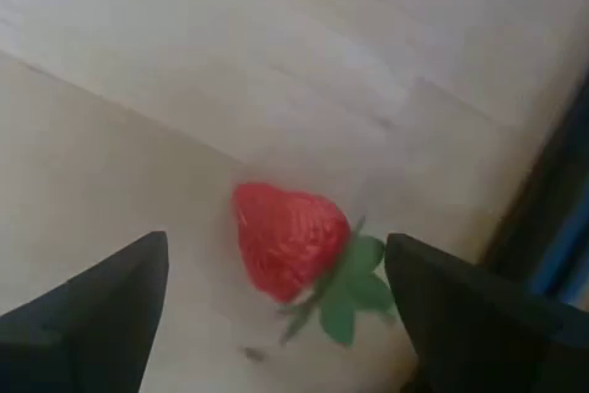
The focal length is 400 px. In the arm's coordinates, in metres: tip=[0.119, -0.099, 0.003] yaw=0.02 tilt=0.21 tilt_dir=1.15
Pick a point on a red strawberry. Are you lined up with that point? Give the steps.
Red strawberry: at (287, 239)
Spot straight below the gripper: (284, 255)
Error right in the picture ≈ -0.002 m
Error up in the picture ≈ 0.008 m
Picture right, in the arm's axes = (cos(yaw), sin(yaw)) = (cos(0.02), sin(0.02)) = (1.000, 0.020)
Picture up, in the arm's axes = (-sin(yaw), cos(yaw)) = (-0.020, 1.000)
Move = error right · picture right + error up · picture up = -0.002 · (1.000, 0.020) + 0.008 · (-0.020, 1.000) = (-0.002, 0.008) m
Target = tip + move = (0.119, -0.099) + (-0.002, 0.008) = (0.117, -0.091) m
Length of the move = √((-0.002)² + 0.008²) = 0.008 m
Lined up (within 0.02 m)? 0.008 < 0.02, so yes
